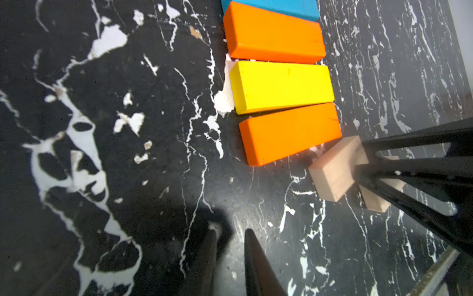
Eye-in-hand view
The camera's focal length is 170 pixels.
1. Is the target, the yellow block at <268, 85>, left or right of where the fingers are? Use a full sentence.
From the hand's current position, the yellow block at <268, 85> is to the right.
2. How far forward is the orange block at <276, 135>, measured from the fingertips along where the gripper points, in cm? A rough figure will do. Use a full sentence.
The forward distance from the fingertips along the approach axis to the orange block at <276, 135> is 4cm.
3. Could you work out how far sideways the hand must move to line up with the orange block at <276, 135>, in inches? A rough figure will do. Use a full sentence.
The off-center distance of the orange block at <276, 135> from the gripper centerline is 1in right.
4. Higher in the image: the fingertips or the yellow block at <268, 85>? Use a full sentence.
In the image, the yellow block at <268, 85> appears higher than the fingertips.
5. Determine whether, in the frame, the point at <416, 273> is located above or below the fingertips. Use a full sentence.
In the frame, the point at <416, 273> is below the fingertips.
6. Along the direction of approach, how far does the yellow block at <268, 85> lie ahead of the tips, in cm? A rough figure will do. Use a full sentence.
Along the gripper's pointing direction, the yellow block at <268, 85> lies ahead of the fingertips by 5cm.
